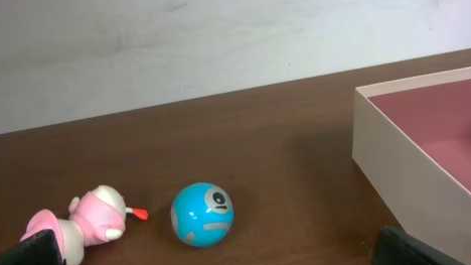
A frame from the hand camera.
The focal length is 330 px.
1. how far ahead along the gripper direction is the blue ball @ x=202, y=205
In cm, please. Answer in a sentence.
The approach-axis offset between the TCP and the blue ball @ x=202, y=205 is 16.0 cm.
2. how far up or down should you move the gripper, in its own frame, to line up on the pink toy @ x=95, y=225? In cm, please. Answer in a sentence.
In the end effector's frame, the vertical correction needed to align with the pink toy @ x=95, y=225 is 15.3 cm down.
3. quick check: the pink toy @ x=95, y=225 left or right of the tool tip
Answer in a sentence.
Horizontally, the pink toy @ x=95, y=225 is offset from the gripper to the left.
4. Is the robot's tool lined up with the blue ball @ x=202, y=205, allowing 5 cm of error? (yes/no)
No.
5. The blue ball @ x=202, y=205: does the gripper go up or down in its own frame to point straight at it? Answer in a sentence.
To aim directly at the blue ball @ x=202, y=205, the end effector must shift, in its own frame, down.
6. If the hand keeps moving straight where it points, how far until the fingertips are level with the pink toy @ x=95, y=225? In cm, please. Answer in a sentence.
In the gripper's forward direction, the gap from the tips to the pink toy @ x=95, y=225 measures 17.6 cm.
